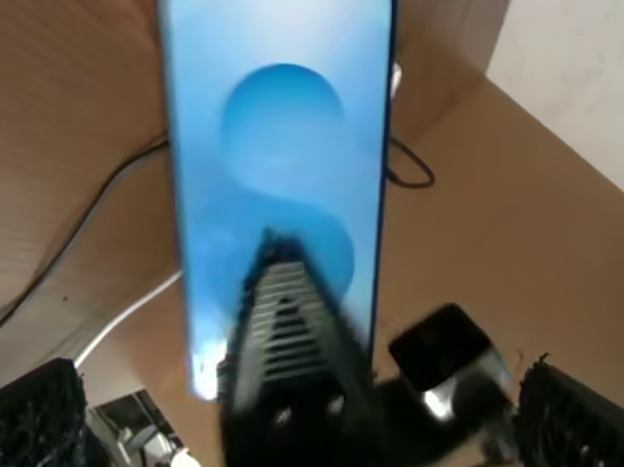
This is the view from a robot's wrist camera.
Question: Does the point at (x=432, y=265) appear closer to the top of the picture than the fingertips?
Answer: Yes.

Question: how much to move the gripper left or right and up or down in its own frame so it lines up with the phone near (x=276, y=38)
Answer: Left by 0.3in, up by 2.0in.

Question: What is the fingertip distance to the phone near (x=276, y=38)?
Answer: Approximately 4.2in.

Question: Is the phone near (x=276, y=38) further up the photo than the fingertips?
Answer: Yes.

